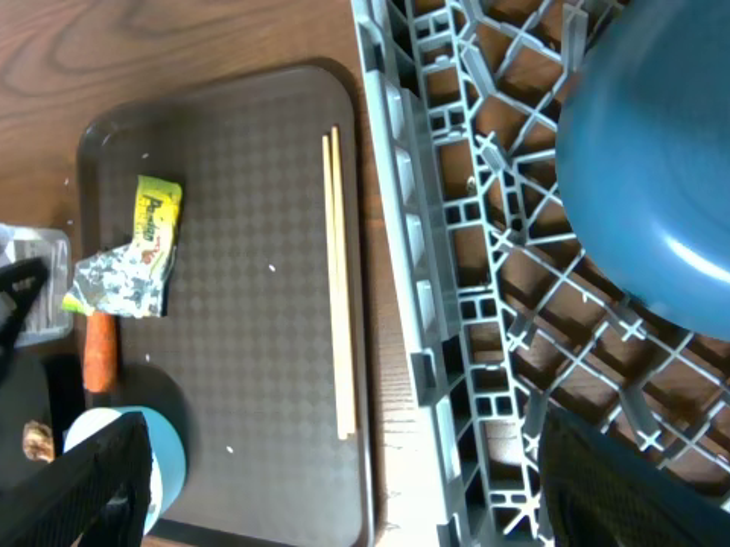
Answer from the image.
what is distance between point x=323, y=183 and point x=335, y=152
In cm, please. 2.6 cm
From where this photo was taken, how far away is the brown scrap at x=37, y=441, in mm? 503 mm
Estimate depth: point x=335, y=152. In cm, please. 38.7 cm
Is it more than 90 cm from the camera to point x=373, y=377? nope
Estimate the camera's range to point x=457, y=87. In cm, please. 34.7 cm
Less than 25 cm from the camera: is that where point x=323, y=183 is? nope
